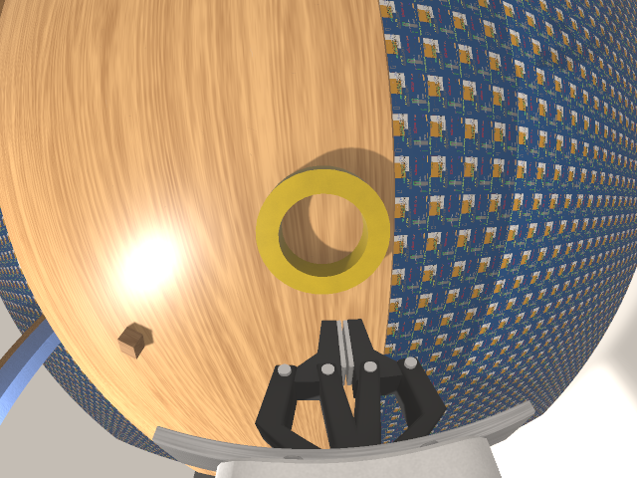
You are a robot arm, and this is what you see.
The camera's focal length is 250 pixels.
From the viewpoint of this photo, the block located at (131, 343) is twenty-seven centimetres away.
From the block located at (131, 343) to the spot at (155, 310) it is eight centimetres.
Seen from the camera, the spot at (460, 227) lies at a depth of one hundred six centimetres.
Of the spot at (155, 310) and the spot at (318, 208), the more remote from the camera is the spot at (155, 310).
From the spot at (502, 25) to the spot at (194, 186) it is one hundred forty-six centimetres.
